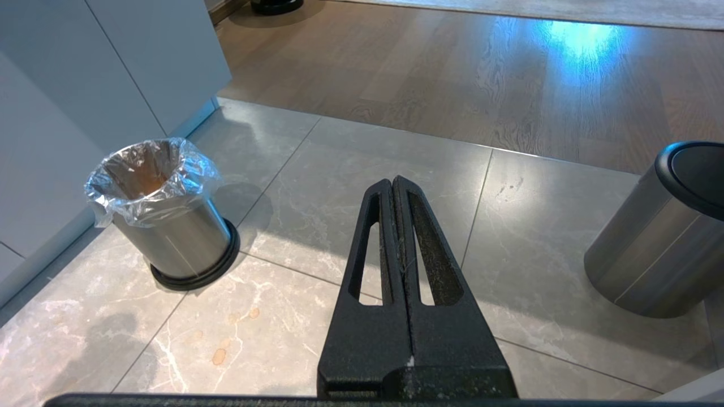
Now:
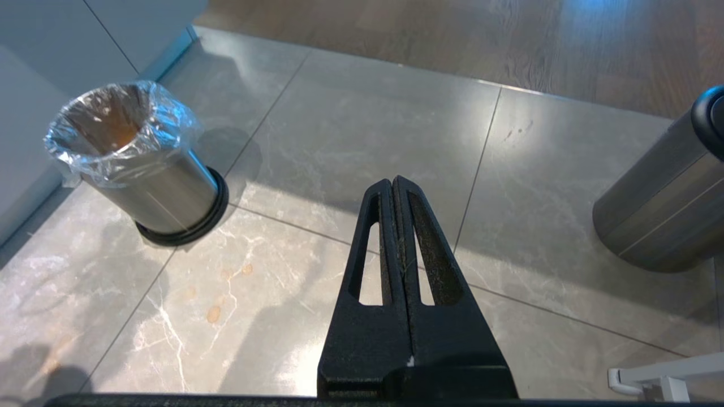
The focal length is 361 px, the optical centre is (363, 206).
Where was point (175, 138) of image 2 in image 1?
[199, 185]
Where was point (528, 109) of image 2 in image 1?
[518, 168]
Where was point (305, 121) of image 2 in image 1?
[313, 178]
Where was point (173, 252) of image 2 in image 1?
[184, 296]
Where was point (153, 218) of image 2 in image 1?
[168, 262]
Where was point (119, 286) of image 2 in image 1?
[128, 329]
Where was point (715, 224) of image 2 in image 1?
[693, 265]
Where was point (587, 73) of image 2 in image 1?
[570, 137]
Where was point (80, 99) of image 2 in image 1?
[119, 153]
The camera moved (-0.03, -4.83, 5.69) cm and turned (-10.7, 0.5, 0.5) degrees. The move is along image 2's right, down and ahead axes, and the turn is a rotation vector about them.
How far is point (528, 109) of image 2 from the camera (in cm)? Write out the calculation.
Same point in image 1: (518, 168)
Lens distortion: small
With the camera's turn undone = (518, 168) rotated by (10.7, -0.5, -0.5) degrees = (520, 97)
Disparity in y = 97 - 109 = -12 px
Pixels from centre = 97 - 206 = -109 px
Depth = (focal length * move down - pixels from centre * move ahead) / disparity = (361 * (-4.83) - (-109) * 5.69) / (-12) = (-1743.63 - (-620.21)) / (-12) = -1123.42 / (-12) = 93.6 cm
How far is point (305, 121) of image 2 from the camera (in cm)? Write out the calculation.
Same point in image 1: (313, 178)
Lens distortion: small
With the camera's turn undone = (313, 178) rotated by (10.7, -0.5, -0.5) degrees = (308, 109)
Disparity in y = 109 - 121 = -12 px
Pixels from centre = 109 - 206 = -97 px
Depth = (focal length * move down - pixels from centre * move ahead) / disparity = (361 * (-4.83) - (-97) * 5.69) / (-12) = (-1743.63 - (-551.93)) / (-12) = -1191.7 / (-12) = 99.3 cm
